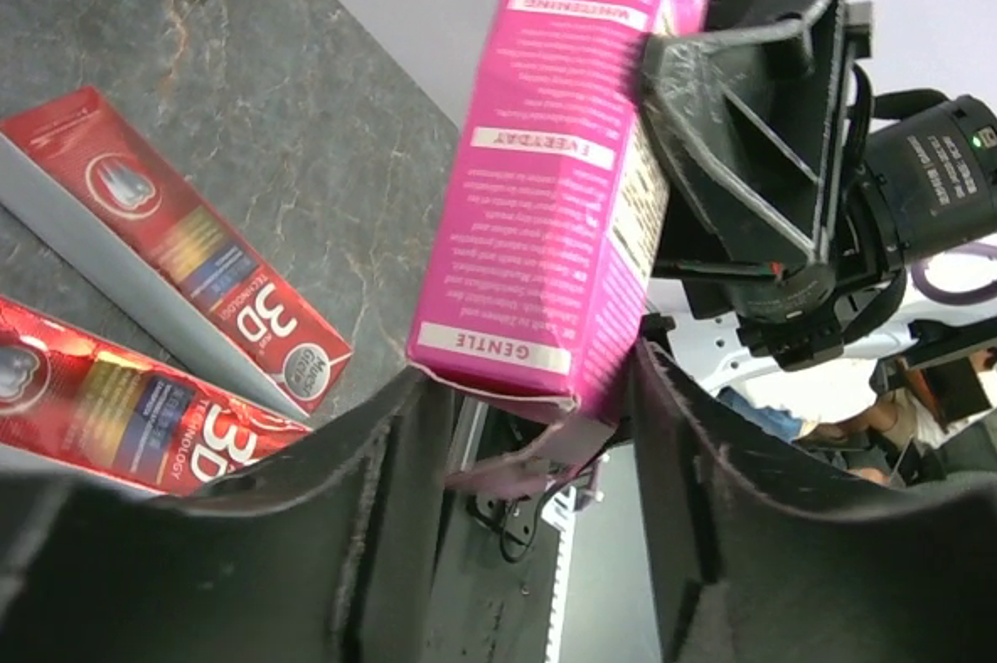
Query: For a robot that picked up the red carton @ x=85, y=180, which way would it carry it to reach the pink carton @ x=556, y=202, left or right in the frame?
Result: Right
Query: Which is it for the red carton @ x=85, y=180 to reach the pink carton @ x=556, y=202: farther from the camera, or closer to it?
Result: Closer
